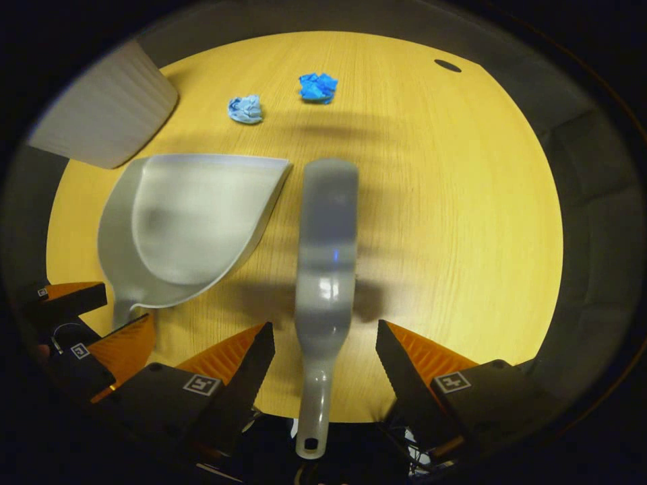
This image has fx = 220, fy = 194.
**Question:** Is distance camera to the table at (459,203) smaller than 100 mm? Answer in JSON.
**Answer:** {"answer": false}

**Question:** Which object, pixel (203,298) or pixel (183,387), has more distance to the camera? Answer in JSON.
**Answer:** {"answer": "pixel (203,298)"}

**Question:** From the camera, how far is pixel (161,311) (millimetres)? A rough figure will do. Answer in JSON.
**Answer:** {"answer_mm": 178}

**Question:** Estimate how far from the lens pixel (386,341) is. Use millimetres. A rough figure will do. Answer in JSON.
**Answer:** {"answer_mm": 124}

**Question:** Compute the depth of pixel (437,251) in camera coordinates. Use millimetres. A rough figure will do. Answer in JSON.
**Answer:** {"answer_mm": 176}

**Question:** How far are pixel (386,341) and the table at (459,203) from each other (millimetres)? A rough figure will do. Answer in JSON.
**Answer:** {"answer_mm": 155}

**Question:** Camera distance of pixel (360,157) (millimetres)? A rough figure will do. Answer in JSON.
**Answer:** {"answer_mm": 188}

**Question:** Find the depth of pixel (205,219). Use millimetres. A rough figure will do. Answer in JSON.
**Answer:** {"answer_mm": 188}

